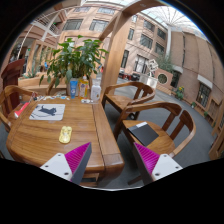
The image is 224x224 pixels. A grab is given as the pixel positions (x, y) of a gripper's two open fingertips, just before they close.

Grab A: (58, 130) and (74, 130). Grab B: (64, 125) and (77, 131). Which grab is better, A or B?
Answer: A

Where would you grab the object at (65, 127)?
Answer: [[59, 133], [72, 135]]

